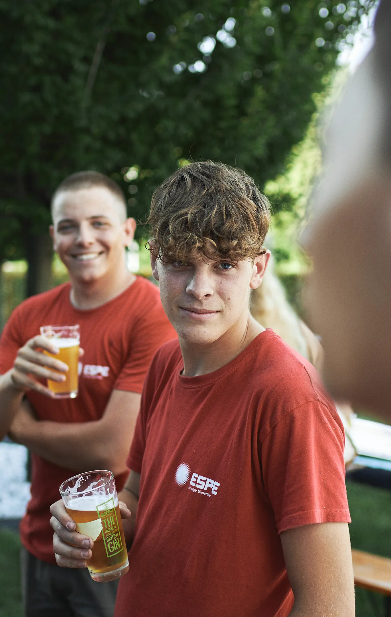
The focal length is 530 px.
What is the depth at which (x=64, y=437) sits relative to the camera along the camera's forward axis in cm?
247

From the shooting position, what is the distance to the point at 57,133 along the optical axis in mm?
4637

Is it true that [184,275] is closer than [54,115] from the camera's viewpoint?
Yes

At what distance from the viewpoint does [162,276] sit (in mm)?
1701

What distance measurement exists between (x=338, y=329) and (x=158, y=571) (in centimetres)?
145

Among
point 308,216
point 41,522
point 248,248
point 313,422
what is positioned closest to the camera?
point 308,216

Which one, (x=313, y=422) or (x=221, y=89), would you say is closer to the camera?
(x=313, y=422)

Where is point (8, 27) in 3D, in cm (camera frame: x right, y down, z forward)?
(-148, -222, 423)

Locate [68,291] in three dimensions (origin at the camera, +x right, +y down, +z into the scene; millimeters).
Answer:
(-724, -95, 3045)

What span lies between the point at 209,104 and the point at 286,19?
1.21 meters

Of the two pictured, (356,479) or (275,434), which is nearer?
(275,434)

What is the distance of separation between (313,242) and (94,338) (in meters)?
2.35

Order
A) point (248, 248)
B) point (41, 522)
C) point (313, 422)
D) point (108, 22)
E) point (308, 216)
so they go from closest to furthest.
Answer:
point (308, 216)
point (313, 422)
point (248, 248)
point (41, 522)
point (108, 22)

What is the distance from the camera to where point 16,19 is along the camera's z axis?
13.3ft

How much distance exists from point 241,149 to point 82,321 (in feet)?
9.34

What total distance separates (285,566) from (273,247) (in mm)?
3704

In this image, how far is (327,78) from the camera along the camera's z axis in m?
5.40

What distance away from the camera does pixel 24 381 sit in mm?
2453

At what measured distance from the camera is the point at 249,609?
4.75 ft

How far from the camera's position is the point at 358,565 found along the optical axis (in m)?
3.61

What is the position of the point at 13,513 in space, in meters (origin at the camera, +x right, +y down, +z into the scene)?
(-1.89, 2.13, 5.54)

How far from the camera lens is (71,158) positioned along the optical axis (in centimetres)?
457

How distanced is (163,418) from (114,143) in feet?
12.0
